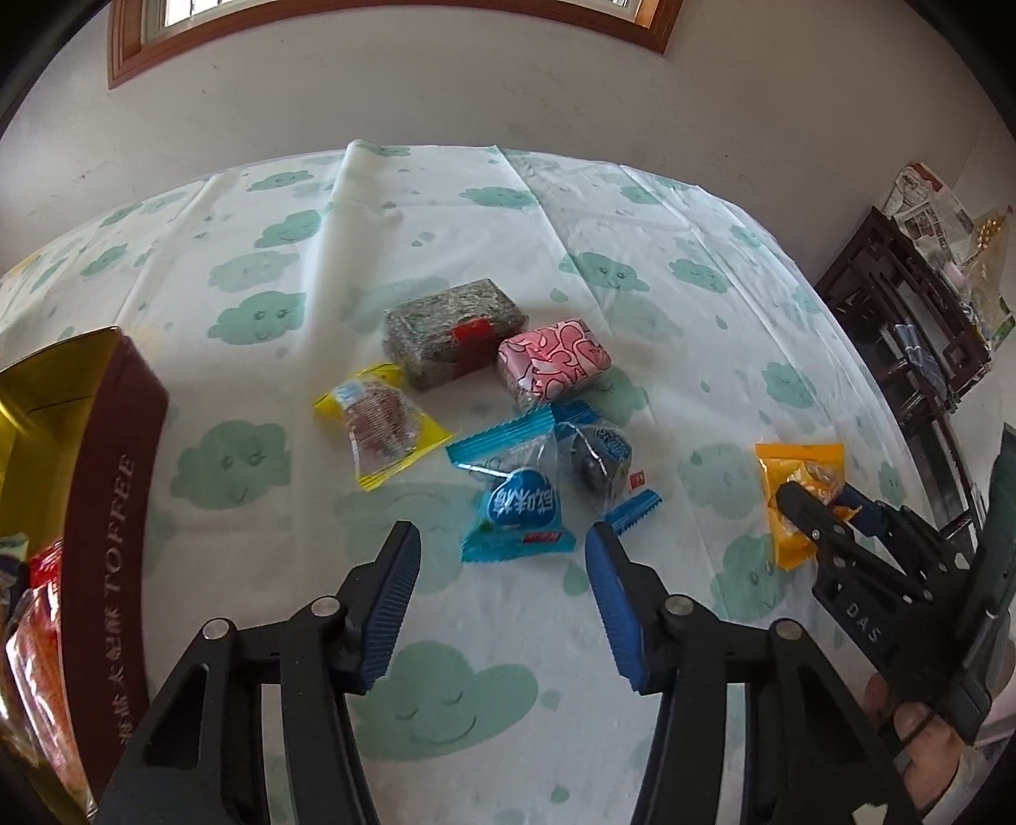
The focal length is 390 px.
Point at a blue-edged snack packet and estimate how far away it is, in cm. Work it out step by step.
Position in the image: (513, 456)
Opposite edges: (500, 425), (519, 556)
Size in the image = sqrt((519 - 500)^2 + (556 - 425)^2) = 132 px
True size: about 5.1 cm
Depth = focal length * true size / size in the image = 390 * 5.1 / 132 = 15.1 cm
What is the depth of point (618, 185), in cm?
36.9
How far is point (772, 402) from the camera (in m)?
0.226
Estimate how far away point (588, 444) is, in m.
0.154
